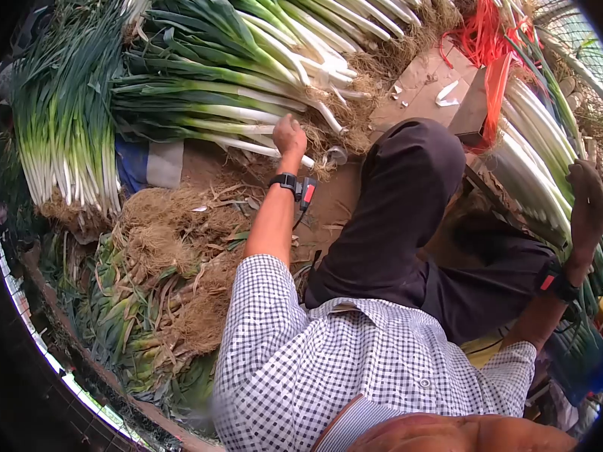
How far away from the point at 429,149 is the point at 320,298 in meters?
0.333

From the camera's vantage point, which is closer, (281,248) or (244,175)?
(281,248)

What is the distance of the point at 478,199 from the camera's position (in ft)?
2.023

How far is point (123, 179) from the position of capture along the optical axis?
0.903m

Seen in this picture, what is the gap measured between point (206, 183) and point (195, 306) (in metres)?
0.447

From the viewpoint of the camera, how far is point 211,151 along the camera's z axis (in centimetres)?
74.8

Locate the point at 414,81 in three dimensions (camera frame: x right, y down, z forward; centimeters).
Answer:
(36.3, -46.2, 57.2)

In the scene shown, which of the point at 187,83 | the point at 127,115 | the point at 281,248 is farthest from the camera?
the point at 127,115

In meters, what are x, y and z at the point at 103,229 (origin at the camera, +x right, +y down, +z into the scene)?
(-1.139, 0.020, 0.967)

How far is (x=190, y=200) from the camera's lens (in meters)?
0.785

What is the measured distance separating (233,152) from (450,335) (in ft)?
2.674

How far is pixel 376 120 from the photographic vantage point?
636mm

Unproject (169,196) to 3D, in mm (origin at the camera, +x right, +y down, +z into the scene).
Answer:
(-482, -109, 742)

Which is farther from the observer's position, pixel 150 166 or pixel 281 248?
pixel 150 166

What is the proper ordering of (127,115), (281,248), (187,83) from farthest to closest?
(127,115) > (187,83) > (281,248)

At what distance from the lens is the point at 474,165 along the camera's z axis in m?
0.628

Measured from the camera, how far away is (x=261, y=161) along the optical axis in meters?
0.743

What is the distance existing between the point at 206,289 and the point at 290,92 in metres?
0.644

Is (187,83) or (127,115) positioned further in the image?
(127,115)

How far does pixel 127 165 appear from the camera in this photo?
0.862 metres

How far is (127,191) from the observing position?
92.2cm

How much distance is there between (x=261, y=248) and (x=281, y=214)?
0.078m

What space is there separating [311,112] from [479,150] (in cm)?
45.0
